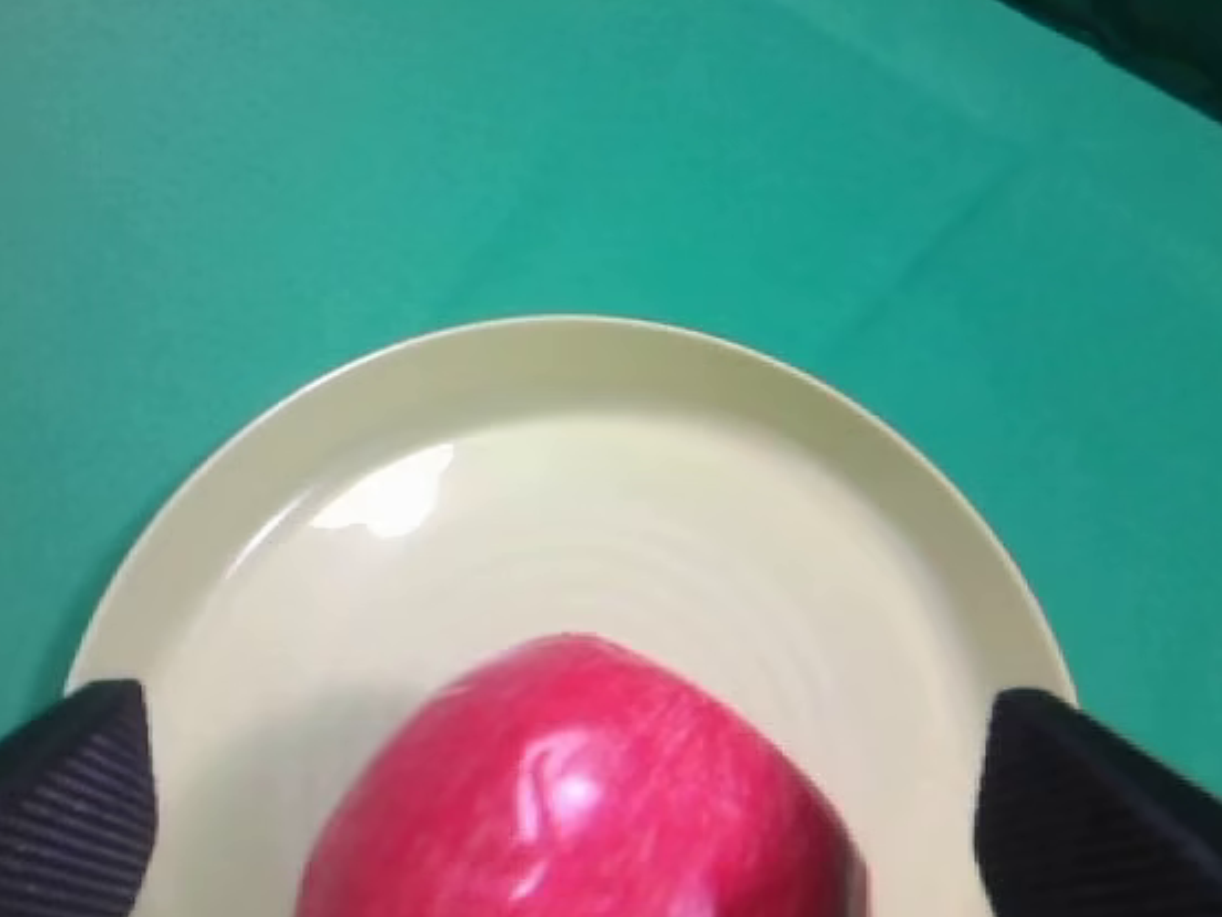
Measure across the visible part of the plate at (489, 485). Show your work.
Physical span ≈ 18.4 cm
Edge pixels: (78, 660), (1059, 660)
Span in pixels = 1059 − 78 = 981 px
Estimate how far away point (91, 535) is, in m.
0.239
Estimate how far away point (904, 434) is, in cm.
25.5
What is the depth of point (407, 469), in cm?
24.1
